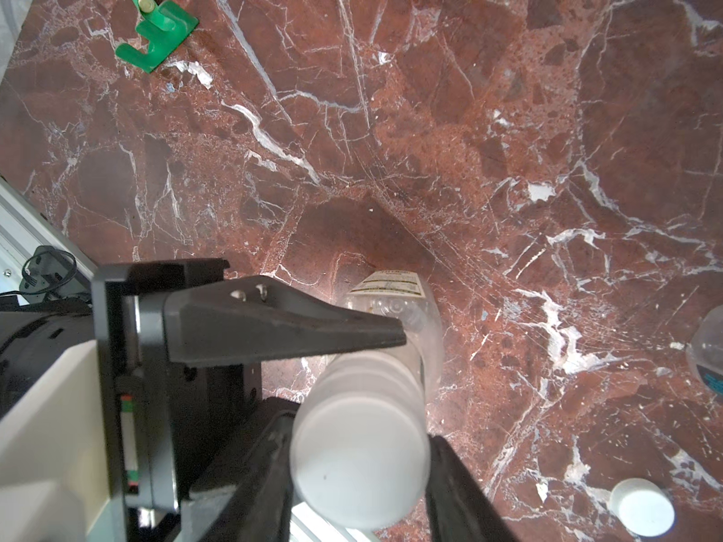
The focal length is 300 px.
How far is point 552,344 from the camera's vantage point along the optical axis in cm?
26.6

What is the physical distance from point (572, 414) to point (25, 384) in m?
0.36

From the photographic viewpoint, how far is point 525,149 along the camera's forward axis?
257mm

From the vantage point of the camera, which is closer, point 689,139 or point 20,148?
point 689,139

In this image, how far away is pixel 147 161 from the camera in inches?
12.85

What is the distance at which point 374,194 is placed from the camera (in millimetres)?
283

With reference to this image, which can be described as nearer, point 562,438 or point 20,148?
point 562,438

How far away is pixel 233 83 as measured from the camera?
0.30 meters

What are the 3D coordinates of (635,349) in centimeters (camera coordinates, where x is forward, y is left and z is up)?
(25.5, -22.5, -6.1)

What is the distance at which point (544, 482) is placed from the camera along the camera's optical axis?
0.910ft

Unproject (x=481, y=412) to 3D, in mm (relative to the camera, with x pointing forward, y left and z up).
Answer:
(282, -110, -122)

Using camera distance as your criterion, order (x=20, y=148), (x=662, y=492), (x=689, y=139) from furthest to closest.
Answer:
(x=20, y=148)
(x=662, y=492)
(x=689, y=139)

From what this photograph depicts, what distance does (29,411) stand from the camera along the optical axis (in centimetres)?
7.6

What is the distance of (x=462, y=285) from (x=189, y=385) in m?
0.23

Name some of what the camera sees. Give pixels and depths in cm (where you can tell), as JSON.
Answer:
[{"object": "white-yellow label", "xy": [390, 283]}, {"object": "white bottle cap", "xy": [355, 450], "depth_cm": 8.2}]

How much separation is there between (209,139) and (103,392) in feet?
0.89

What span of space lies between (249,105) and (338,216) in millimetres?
135

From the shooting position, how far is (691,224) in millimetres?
240
